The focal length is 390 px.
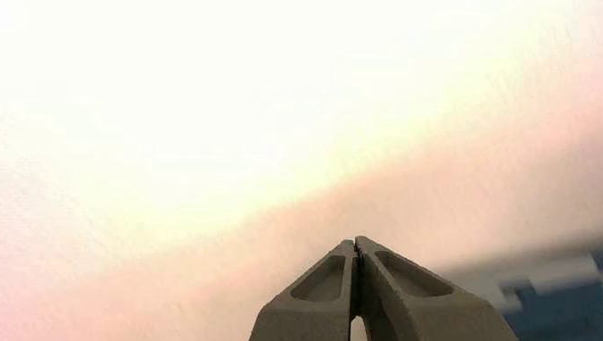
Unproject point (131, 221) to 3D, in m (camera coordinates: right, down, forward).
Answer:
(-0.130, 0.040, 0.306)

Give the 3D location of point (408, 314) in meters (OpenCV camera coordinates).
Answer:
(0.022, 0.030, 0.078)

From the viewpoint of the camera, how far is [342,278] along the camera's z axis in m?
0.100

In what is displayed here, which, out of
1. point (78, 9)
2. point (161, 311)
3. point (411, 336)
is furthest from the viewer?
point (78, 9)

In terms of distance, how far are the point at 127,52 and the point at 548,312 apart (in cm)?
36.3

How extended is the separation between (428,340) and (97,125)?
12.90 inches

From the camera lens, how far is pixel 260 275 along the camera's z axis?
11.41 inches

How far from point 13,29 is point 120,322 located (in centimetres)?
26.9

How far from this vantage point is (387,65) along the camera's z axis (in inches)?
12.80

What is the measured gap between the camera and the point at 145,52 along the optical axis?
342 mm

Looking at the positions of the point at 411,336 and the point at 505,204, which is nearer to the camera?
the point at 411,336

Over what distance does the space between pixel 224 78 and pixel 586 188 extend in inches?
12.09

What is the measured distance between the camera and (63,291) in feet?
0.969

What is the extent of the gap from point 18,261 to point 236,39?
9.58 inches

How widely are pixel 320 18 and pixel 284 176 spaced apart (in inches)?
5.65

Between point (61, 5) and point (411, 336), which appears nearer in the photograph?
point (411, 336)

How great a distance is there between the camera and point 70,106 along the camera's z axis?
33.4 cm

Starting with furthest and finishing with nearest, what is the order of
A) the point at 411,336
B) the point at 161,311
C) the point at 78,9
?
the point at 78,9 > the point at 161,311 > the point at 411,336

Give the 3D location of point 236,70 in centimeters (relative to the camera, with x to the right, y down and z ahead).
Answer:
(-5.3, -8.3, 33.2)

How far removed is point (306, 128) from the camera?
316 mm

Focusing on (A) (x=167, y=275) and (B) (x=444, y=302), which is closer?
(B) (x=444, y=302)

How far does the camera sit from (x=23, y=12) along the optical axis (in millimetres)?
359

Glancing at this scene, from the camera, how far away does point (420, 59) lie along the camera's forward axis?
0.325 meters
